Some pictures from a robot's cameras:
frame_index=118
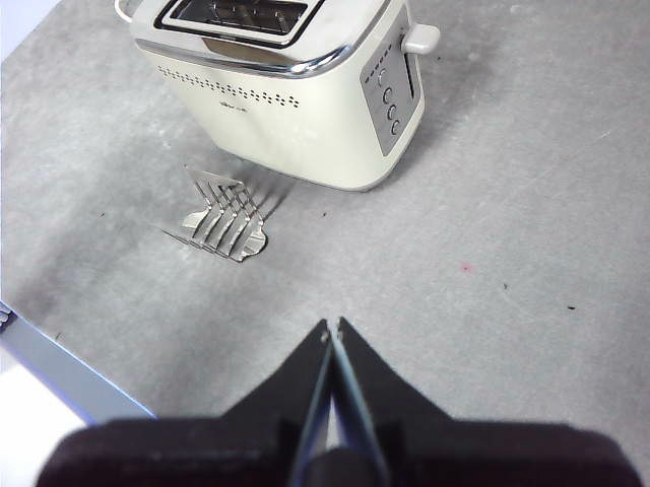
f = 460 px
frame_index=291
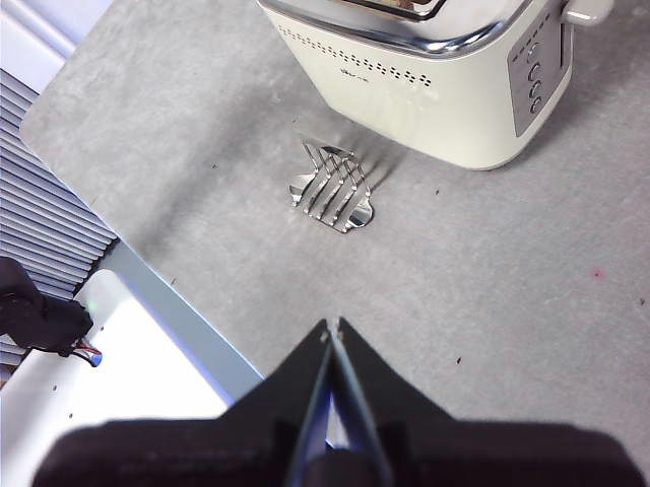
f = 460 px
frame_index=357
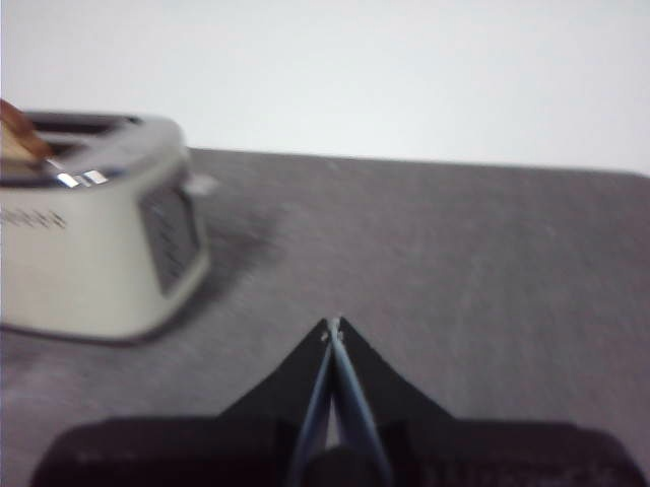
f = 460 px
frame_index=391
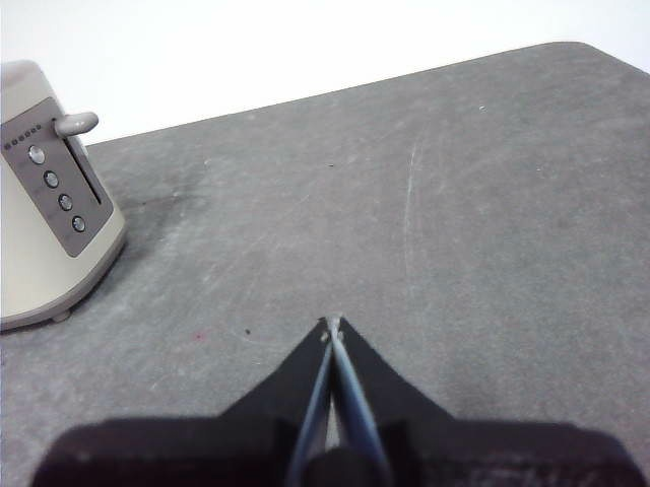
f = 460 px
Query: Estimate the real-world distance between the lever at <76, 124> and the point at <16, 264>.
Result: 0.116 metres
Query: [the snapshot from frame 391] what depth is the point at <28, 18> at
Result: 0.687 metres
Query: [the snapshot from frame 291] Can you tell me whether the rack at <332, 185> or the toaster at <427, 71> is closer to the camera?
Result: the toaster
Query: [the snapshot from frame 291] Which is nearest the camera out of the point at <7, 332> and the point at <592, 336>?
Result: the point at <592, 336>
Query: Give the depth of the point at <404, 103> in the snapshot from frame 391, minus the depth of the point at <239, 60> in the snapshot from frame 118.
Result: 0.260 metres
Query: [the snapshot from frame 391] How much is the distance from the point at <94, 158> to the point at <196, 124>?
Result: 0.165 metres
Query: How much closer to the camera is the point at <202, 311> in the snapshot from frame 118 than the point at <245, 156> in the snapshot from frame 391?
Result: 0.116 metres
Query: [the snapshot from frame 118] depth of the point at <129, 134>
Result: 0.644 metres
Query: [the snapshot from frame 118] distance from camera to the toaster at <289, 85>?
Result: 0.353 metres
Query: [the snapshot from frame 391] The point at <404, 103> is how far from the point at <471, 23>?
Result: 0.181 metres
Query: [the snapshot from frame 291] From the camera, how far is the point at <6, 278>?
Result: 0.506 metres
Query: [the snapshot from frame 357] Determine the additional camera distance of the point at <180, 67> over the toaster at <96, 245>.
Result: 0.423 metres
